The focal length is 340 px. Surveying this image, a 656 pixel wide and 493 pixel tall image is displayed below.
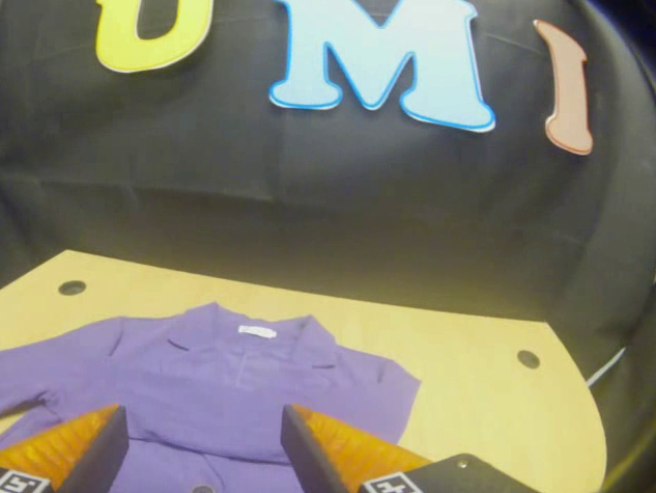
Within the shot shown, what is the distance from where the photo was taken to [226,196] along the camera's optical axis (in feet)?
1.825

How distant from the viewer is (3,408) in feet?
0.623

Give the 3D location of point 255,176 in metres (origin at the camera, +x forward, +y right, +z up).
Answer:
(0.542, -0.118, 0.134)

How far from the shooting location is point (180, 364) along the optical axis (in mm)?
348

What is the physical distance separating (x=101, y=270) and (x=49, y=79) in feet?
1.786

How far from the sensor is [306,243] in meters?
0.575

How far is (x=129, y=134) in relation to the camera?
1.714 feet

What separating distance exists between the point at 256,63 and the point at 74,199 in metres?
0.517

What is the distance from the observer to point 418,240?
0.558 metres

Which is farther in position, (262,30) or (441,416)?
(262,30)

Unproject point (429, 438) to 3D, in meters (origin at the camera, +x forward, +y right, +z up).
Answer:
(0.304, 0.135, -0.230)

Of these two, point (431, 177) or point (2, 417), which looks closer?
point (2, 417)

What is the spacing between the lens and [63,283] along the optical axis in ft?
1.564

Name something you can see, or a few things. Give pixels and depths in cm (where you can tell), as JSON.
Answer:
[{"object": "table", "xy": [483, 410]}, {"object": "button", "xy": [202, 492], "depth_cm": 18.7}]

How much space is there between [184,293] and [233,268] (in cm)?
11.2

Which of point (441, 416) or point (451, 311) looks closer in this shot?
point (441, 416)

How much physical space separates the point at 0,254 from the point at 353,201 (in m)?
0.996

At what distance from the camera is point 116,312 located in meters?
0.436
